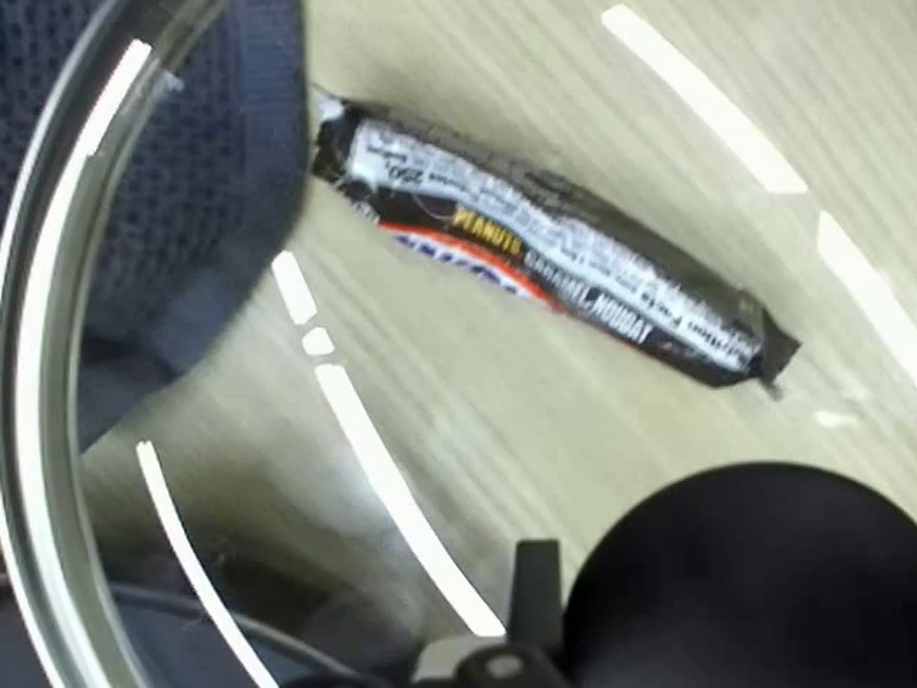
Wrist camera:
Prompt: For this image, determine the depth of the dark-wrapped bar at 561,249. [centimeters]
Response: Roughly 27 cm.

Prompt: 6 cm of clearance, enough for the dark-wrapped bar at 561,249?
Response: Yes.

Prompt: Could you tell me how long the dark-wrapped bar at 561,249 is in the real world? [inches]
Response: Roughly 5 in.

